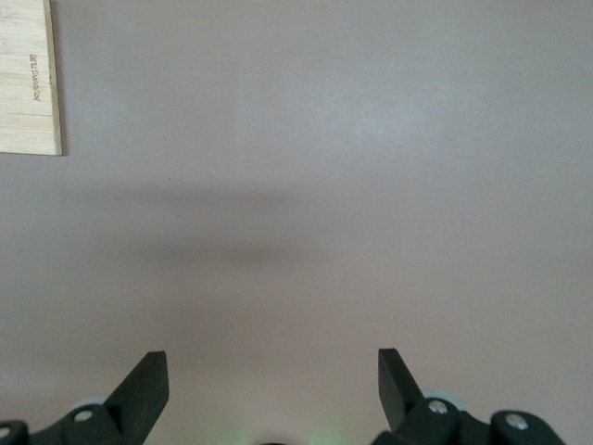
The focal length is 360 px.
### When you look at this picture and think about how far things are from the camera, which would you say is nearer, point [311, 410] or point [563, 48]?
point [563, 48]

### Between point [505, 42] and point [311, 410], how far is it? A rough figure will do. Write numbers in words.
seven hundred sixteen millimetres

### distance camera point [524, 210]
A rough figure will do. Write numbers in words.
five hundred ninety-five millimetres

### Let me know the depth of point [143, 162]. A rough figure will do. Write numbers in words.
six hundred one millimetres

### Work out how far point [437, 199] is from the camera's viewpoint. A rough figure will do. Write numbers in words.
five hundred ninety-seven millimetres

